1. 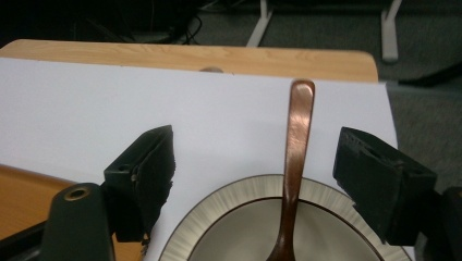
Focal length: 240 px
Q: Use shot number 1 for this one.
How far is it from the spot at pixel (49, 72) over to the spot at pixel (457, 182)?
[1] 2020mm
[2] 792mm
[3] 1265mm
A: 3
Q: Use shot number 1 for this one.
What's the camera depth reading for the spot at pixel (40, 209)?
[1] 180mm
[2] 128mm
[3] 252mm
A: 3
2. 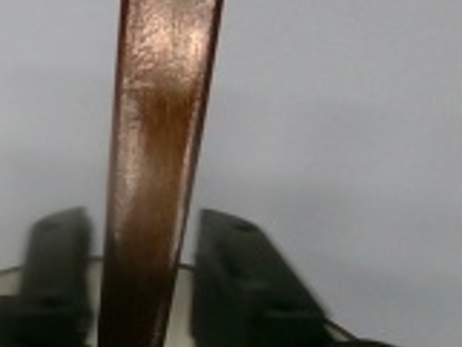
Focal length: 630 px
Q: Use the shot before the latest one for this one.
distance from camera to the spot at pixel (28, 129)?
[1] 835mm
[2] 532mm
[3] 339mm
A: 3
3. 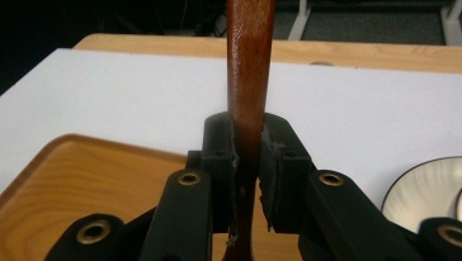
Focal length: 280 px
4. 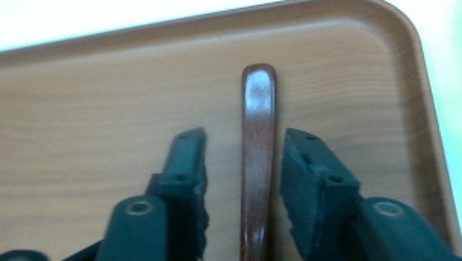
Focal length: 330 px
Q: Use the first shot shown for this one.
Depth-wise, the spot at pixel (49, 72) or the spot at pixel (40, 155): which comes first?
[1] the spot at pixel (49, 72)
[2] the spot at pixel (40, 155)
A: 2
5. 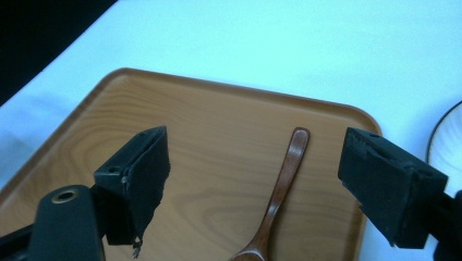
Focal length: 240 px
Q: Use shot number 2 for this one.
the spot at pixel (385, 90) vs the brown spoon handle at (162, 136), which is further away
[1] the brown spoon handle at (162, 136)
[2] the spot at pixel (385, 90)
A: 2
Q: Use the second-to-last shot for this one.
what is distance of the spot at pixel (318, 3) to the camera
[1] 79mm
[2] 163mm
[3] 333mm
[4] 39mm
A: 2
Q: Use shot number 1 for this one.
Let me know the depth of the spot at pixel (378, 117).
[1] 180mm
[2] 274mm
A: 2
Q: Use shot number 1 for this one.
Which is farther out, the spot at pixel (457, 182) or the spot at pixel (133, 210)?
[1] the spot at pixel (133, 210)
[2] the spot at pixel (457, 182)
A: 2
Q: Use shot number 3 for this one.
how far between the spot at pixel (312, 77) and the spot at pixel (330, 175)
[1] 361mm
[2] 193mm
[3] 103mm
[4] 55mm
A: 1
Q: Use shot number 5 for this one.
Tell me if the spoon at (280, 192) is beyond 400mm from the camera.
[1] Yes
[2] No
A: 2
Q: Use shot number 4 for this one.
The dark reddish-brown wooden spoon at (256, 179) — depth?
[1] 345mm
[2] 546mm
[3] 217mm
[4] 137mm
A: 4
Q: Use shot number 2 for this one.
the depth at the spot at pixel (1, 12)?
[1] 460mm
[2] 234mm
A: 2
